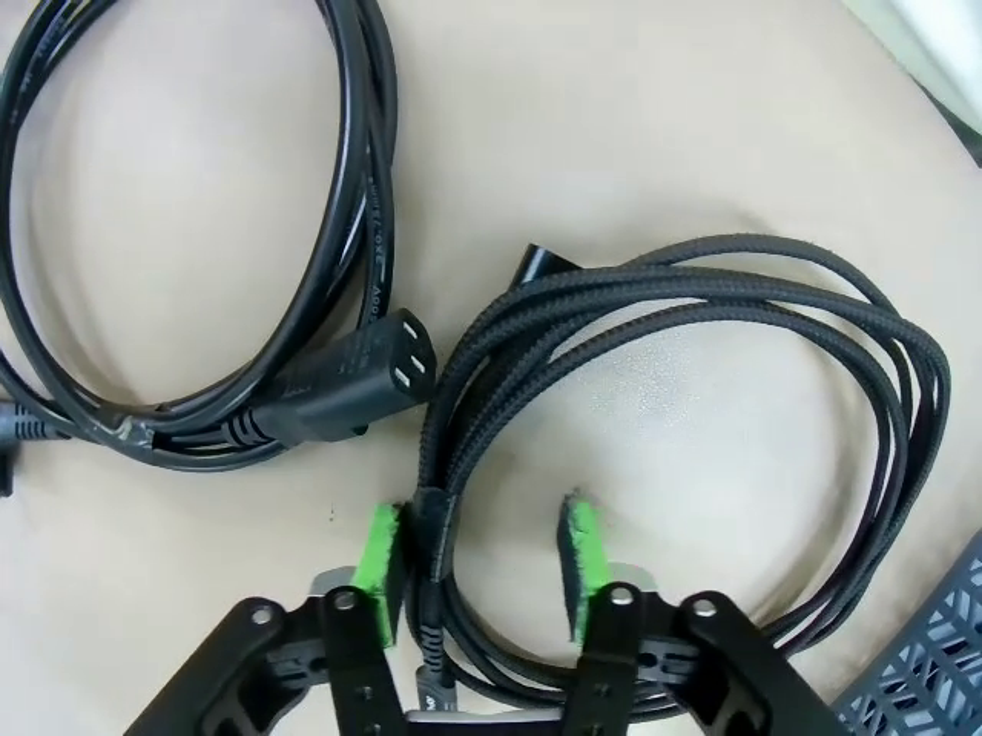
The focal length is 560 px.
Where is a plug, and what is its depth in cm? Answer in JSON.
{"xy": [373, 374], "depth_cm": 11.1}
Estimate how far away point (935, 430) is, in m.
0.14
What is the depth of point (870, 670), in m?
0.19
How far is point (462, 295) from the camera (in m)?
0.14
